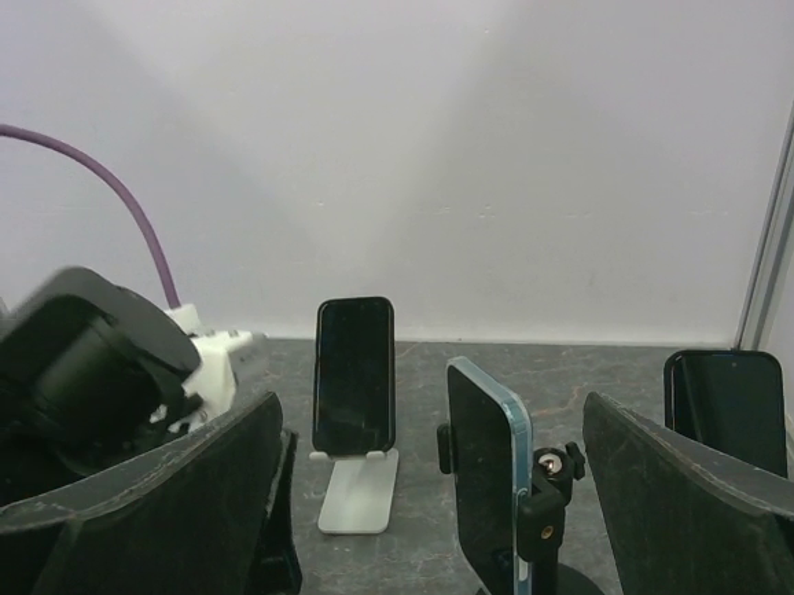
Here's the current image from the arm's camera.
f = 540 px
Which way would you flick the black phone near (x=355, y=408), left or right from the camera's view, to shrink its gap to the light blue phone near (x=489, y=419)?

right

With equal real widths, which would appear wider in the image: the light blue phone near (x=489, y=419) or the black phone near (x=355, y=408)?

the light blue phone

Is the claim 'the black phone near (x=355, y=408) is nearer the camera than the light blue phone near (x=489, y=419)' false?

yes

Tap the black phone near (x=355, y=408) on its side farthest from the light blue phone near (x=489, y=419). Does it scoot right or left as the camera sees it?

right

